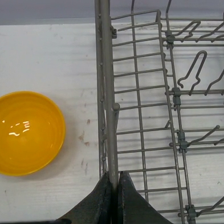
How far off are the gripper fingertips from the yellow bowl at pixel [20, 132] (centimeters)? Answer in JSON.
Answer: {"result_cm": 26.3}
